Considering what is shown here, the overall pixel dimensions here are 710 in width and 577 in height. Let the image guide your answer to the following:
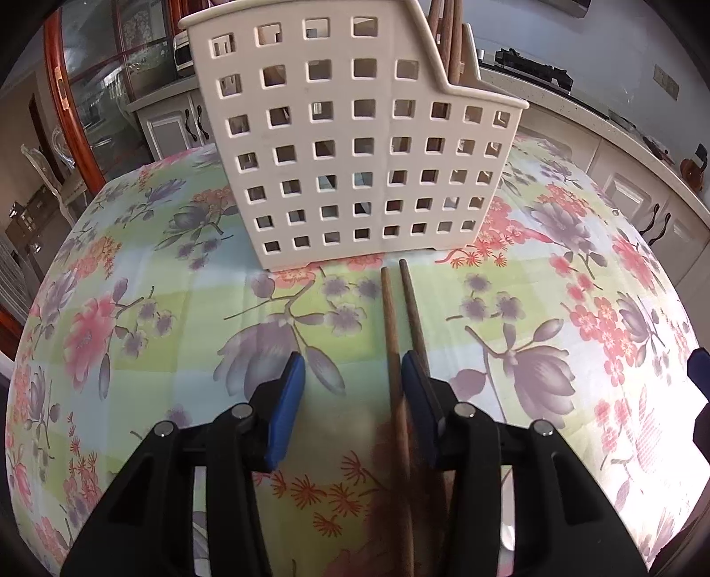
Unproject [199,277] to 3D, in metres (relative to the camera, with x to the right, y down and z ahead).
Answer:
(-0.105, -0.010, 0.165)

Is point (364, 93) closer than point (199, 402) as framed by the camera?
Yes

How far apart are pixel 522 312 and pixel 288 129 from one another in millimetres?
161

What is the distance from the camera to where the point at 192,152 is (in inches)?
11.87

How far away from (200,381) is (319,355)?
0.07 meters

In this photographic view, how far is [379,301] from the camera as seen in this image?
152 millimetres

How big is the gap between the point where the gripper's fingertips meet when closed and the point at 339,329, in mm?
21

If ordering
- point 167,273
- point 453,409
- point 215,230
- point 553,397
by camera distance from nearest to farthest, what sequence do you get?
point 453,409 → point 553,397 → point 167,273 → point 215,230

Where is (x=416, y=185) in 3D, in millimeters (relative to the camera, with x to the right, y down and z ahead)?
(32, -53, 127)

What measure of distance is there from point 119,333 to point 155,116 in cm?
102.7

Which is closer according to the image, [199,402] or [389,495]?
[389,495]

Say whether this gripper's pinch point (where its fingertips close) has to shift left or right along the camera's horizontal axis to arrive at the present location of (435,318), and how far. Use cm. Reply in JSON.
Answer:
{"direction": "right", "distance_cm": 4.5}

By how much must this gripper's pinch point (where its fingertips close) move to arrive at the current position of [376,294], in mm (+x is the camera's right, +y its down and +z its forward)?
(13, -33, 24)

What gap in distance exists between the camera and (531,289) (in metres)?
0.16

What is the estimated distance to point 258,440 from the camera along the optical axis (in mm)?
69

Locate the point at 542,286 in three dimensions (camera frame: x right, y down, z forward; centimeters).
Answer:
(13.1, -0.4, 15.8)

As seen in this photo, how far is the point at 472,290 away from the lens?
15.7 cm

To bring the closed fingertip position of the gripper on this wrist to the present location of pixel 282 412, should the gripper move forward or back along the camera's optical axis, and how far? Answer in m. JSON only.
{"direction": "back", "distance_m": 0.049}

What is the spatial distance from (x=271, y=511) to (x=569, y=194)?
0.40 metres

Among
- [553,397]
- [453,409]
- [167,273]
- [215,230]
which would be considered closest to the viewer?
[453,409]

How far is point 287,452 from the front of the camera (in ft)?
0.34

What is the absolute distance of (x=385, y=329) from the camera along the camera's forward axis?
0.465ft

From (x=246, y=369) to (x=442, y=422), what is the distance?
9.8 centimetres

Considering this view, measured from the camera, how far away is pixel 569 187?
252mm

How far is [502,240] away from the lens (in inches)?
7.24

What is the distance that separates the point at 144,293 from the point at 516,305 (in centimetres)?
25.5

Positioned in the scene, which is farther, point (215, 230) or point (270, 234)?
point (215, 230)
